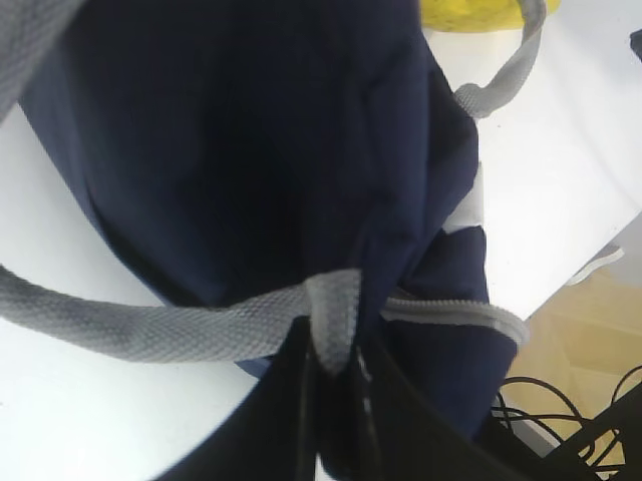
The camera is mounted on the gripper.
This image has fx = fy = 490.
1. How much greater is the camera distance to the spot at pixel (x=51, y=420) than to the grey strap handle located at (x=332, y=322)?
Approximately 0.133 m
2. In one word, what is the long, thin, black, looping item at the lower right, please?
Cable
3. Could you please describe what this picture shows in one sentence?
A dark navy fabric item with grey woven straps lies on a white surface, with dark gripper fingers in front of it, part of a yellow object at the top and black cables at the lower right.
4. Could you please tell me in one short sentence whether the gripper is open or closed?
The gripper appears to be closed on the fabric and strap.
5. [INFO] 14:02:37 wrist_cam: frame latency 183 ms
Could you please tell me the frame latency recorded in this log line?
It is 183 ms.
